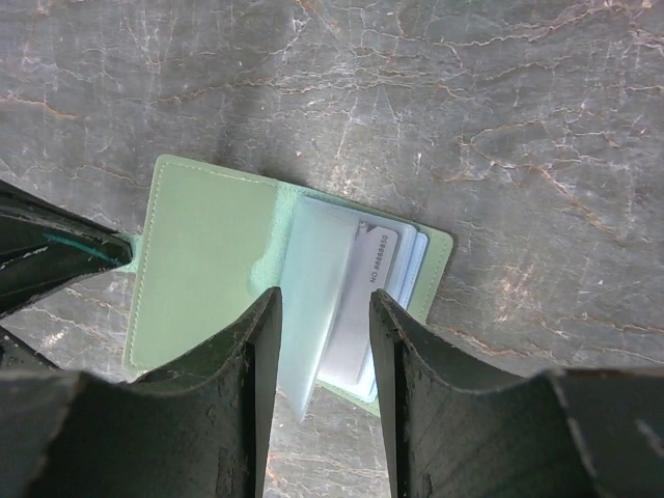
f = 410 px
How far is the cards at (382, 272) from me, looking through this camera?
Roughly 0.211 m.

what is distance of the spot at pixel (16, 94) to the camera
Roughly 0.292 m.

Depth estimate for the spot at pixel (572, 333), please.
Roughly 0.189 m.

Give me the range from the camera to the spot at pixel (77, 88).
Roughly 0.273 m.

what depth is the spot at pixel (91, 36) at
Roughly 0.264 m.

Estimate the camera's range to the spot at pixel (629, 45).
Roughly 0.170 m.

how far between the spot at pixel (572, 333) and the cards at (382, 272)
Roughly 0.094 m.

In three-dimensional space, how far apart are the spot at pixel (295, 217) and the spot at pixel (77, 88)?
Roughly 0.189 m.

